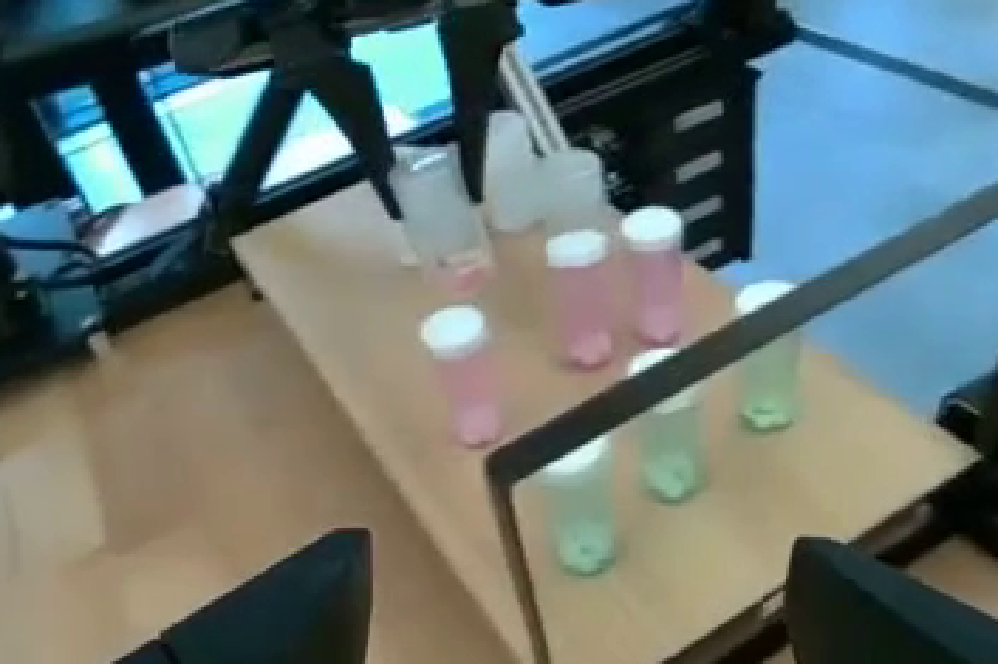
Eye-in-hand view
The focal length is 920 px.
The translucent bottle located at (589, 563) is located 10 inches from the end effector's fingertips.
Counting only the direction the gripper points, the pinkish bottle located at (456, 337) is ahead of the jaw tips by 10 inches.
To be in line with the pinkish bottle located at (456, 337), the fingertips should slide 1 inch to the left.
